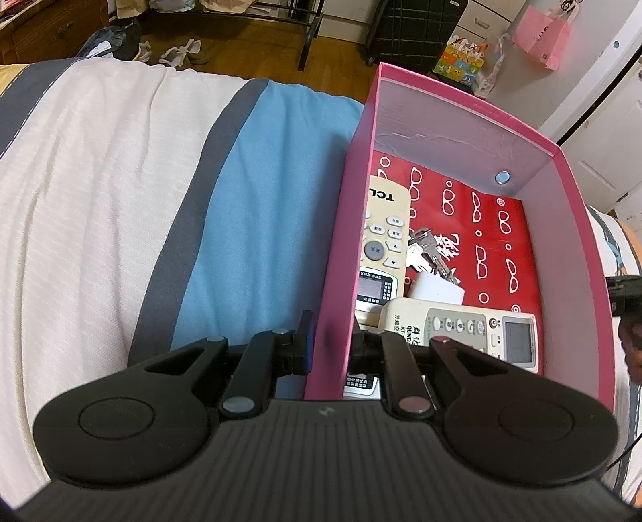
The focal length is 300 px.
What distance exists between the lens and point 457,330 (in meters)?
0.184

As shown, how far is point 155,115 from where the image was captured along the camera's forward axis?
10.45 inches

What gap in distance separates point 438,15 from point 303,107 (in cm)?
120.6

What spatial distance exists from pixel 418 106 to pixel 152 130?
26.1 centimetres

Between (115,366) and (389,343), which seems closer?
(389,343)

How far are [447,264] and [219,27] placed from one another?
1540 millimetres

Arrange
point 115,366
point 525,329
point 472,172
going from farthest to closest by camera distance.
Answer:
point 472,172
point 525,329
point 115,366

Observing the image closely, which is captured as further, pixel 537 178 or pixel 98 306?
pixel 537 178

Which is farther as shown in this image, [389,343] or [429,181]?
[429,181]

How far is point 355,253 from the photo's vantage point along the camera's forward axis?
0.136 meters

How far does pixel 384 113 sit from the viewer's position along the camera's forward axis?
0.247 m

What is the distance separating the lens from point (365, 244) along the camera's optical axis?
226 millimetres

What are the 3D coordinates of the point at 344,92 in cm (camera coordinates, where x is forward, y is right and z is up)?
(106.7, 8.2, 61.7)

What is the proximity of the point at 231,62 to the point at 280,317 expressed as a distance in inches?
46.69

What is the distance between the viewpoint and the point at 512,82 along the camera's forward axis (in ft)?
3.878

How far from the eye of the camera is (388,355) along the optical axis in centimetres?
8.4

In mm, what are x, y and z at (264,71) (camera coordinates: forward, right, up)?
(1017, -235, 700)

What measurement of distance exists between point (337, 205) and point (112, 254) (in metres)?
0.196

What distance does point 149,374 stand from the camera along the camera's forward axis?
64 millimetres

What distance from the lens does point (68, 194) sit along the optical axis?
0.200 m

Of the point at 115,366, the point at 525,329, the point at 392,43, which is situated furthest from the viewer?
the point at 392,43

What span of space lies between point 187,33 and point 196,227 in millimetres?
1410

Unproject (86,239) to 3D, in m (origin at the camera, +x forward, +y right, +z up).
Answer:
(0.190, -0.194, 0.008)
